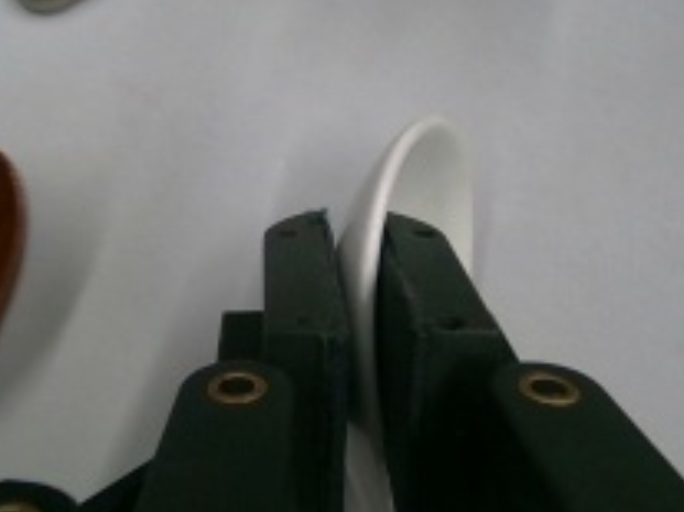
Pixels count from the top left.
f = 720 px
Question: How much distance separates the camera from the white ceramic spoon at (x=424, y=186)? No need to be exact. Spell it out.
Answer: thirteen centimetres

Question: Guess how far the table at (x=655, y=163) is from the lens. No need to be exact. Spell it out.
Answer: fifteen centimetres

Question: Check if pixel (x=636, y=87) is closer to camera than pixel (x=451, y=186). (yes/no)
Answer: no

